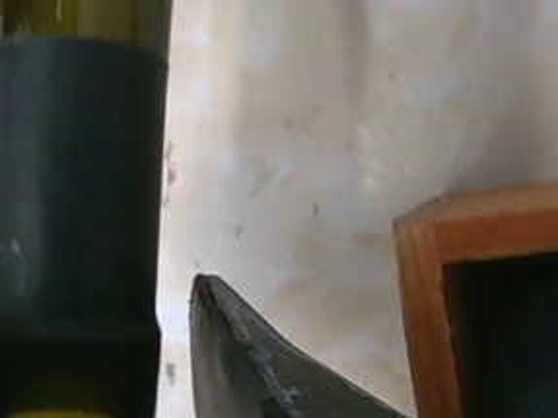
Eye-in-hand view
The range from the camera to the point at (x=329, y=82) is 7 inches.
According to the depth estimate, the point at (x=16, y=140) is 5 inches from the camera.
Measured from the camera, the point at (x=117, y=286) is 5 inches away.
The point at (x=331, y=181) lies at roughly 7 inches from the camera.
